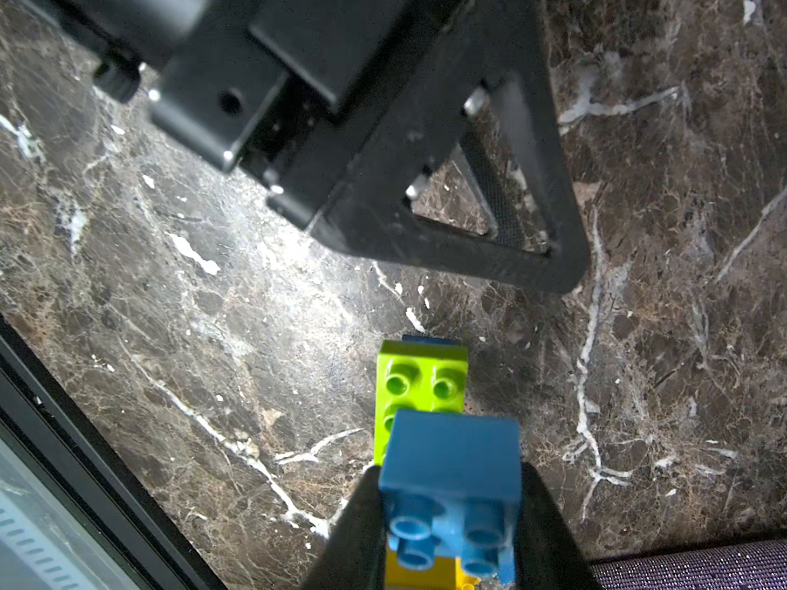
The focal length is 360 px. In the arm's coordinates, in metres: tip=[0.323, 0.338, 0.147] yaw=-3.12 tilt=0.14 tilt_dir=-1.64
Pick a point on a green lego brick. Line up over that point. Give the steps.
Green lego brick: at (422, 370)
Going straight down, the gripper lands at: (446, 482)
Error right in the image ≈ -0.008 m
Error up in the image ≈ 0.010 m
Image right, in the arm's axes = (cos(yaw), sin(yaw)) = (cos(-3.12), sin(-3.12)) = (-1.000, -0.022)
Image up, in the arm's axes = (-sin(yaw), cos(yaw)) = (0.022, -1.000)
Move = error right × image right + error up × image up = -0.008 × (-1.000, -0.022) + 0.010 × (0.022, -1.000) = (0.008, -0.010) m
Goal = tip + move = (0.323, 0.338) + (0.008, -0.010) = (0.331, 0.328) m
Length of the move = √(0.008² + (-0.010)²) = 0.013 m
Lined up before the move (within 0.02 m)? 0.013 < 0.02, so yes
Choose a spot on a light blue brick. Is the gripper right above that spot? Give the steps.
Light blue brick: at (450, 474)
Going straight down, the gripper lands at: (446, 482)
Error right in the image ≈ 0.001 m
Error up in the image ≈ 0.014 m
Image right, in the arm's axes = (cos(yaw), sin(yaw)) = (cos(-3.12), sin(-3.12)) = (-1.000, -0.022)
Image up, in the arm's axes = (-sin(yaw), cos(yaw)) = (0.022, -1.000)
Move = error right × image right + error up × image up = 0.001 × (-1.000, -0.022) + 0.014 × (0.022, -1.000) = (-0.001, -0.014) m
Goal = tip + move = (0.323, 0.338) + (-0.001, -0.014) = (0.322, 0.324) m
Length of the move = √((-0.001)² + (-0.014)²) = 0.014 m
Lined up (within 0.02 m)? 0.014 < 0.02, so yes
